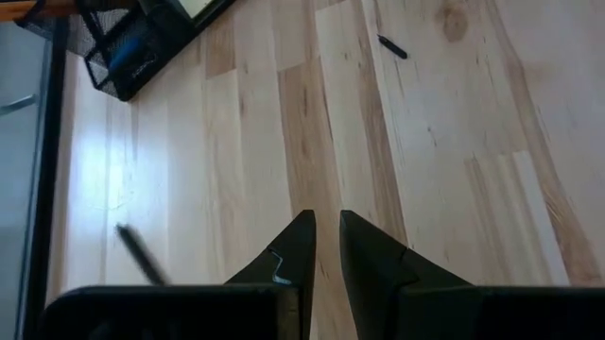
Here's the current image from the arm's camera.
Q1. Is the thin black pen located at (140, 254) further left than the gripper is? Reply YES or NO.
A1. YES

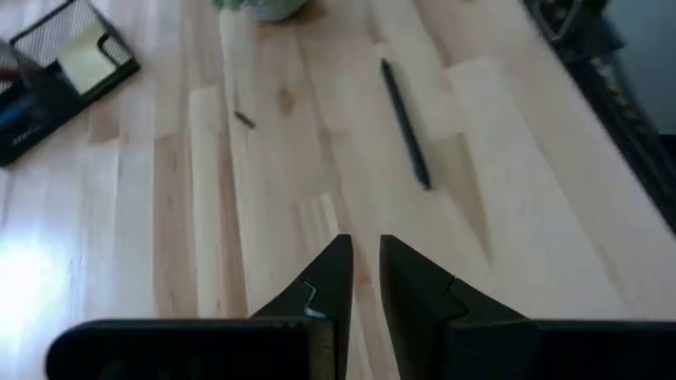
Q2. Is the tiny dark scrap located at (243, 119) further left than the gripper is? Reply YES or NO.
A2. YES

